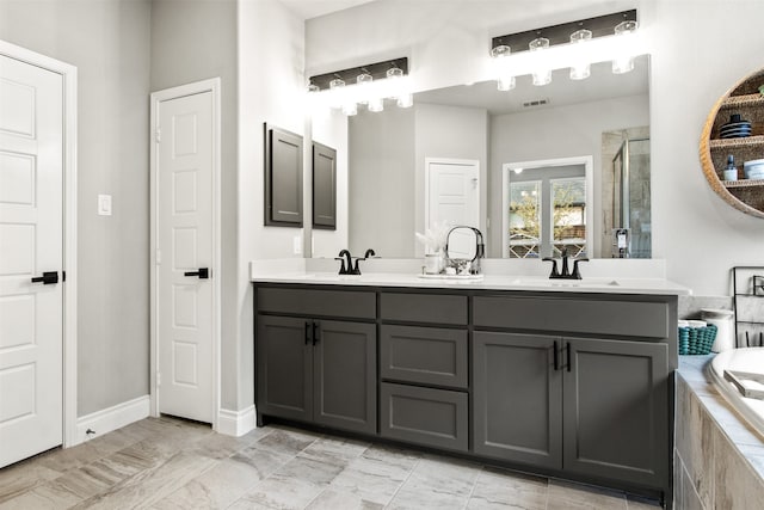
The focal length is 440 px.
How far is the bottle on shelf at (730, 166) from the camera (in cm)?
214.8
